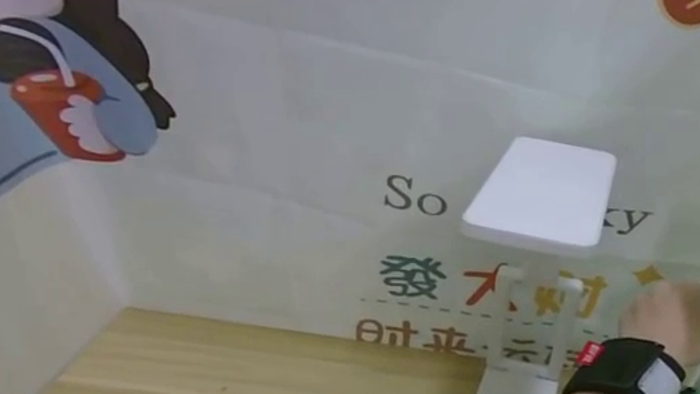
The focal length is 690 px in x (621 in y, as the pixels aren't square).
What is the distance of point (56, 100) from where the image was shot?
62.5 cm

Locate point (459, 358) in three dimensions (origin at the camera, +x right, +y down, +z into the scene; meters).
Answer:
(0.105, 0.179, 0.678)

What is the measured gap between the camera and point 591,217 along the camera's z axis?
356 mm

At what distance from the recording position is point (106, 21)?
57.1cm

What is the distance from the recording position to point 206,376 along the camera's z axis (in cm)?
67.8

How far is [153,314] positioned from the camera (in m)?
0.761

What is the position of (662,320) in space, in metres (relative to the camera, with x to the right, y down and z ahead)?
(0.212, 0.093, 0.439)

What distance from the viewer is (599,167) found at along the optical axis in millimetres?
415

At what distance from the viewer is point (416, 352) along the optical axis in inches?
27.22

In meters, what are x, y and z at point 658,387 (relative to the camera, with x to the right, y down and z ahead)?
(0.178, 0.124, 0.370)

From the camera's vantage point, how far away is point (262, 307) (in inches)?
28.26

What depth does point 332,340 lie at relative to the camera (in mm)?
722

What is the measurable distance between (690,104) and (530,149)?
0.392 ft
